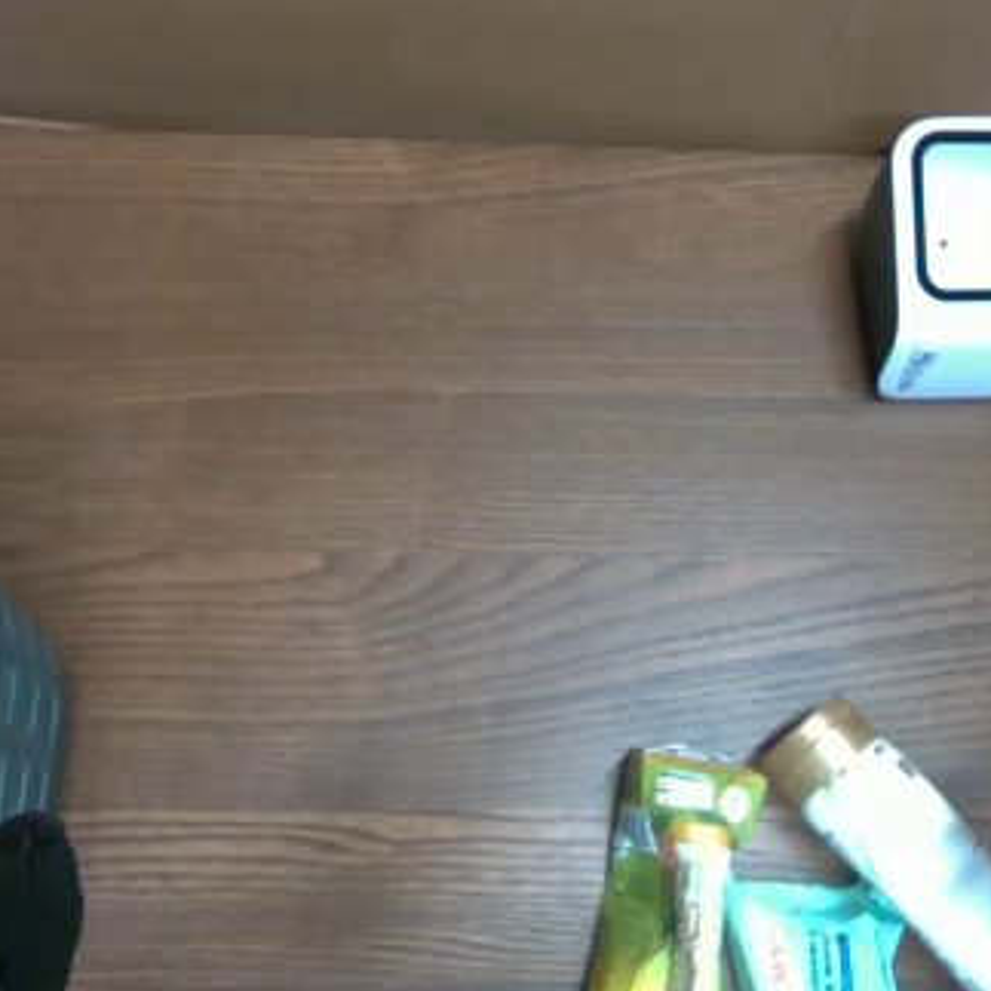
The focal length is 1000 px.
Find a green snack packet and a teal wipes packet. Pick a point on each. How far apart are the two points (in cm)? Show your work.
Green snack packet: at (691, 796), depth ≈ 42.8 cm
Teal wipes packet: at (814, 934), depth ≈ 41.5 cm
Offset in the image plane ≈ 7.4 cm
Depth offset = 42.8 - 41.5 = 1.3 cm
Distance = √(offset in the image plane² + depth offset²) = √(7.4² + 1.3²) = 7.5 cm
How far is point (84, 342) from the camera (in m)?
0.521
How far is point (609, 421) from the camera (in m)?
0.522
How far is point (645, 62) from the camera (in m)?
0.542
